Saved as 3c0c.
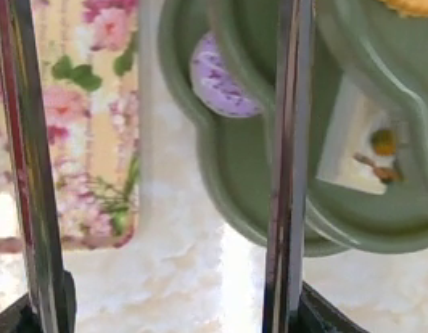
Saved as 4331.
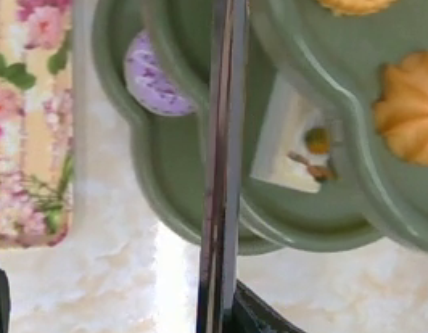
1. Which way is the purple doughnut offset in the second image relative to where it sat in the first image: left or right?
left
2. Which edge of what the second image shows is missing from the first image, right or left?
right
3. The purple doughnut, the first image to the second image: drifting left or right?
left
